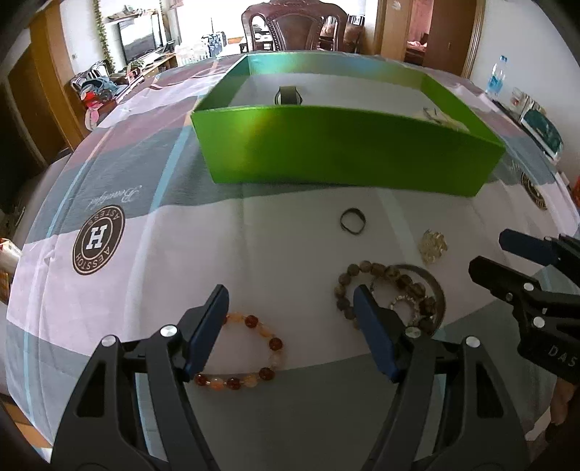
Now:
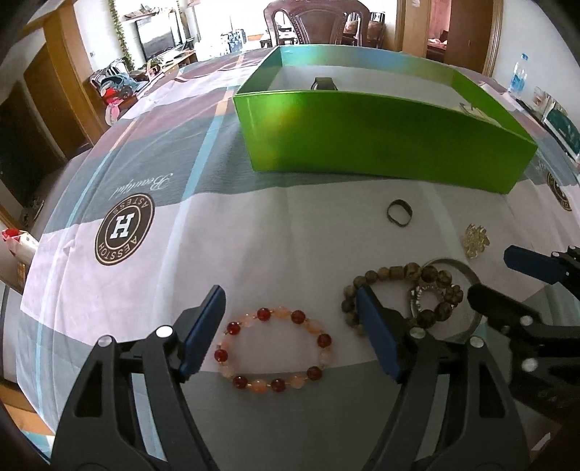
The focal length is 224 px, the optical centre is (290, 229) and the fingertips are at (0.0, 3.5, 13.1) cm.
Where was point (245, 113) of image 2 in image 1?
[203, 130]
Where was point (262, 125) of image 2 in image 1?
[221, 140]
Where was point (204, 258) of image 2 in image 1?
[168, 267]
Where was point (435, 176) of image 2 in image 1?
[396, 183]
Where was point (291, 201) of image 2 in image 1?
[247, 212]
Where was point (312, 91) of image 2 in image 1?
[273, 105]
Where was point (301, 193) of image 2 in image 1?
[256, 204]
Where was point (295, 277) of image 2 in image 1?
[250, 284]
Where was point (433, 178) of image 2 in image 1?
[392, 184]
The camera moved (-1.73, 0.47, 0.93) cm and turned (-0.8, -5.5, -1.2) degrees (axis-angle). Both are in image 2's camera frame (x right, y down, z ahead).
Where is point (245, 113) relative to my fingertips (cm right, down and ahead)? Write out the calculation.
In image 1: (203, 130)
Lens distortion: too large to triangulate
Depth ≈ 13.8 cm
Right of the camera ≈ -3.1 cm
Down from the camera ≈ -8.0 cm
From the fingertips = (right, down, depth) - fingertips = (-3.1, -8.0, 13.8) - (0.0, 3.5, 13.1) = (-3.1, -11.5, 0.7) cm
Would the fingertips close on that exact spot? no
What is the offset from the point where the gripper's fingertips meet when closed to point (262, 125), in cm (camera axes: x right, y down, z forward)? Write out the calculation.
In image 1: (221, 140)
Lens distortion: too large to triangulate
Depth ≈ 14.5 cm
Right of the camera ≈ -2.0 cm
Down from the camera ≈ -7.4 cm
From the fingertips = (right, down, depth) - fingertips = (-2.0, -7.4, 14.5) - (0.0, 3.5, 13.1) = (-2.0, -10.9, 1.4) cm
Would the fingertips close on that exact spot? no
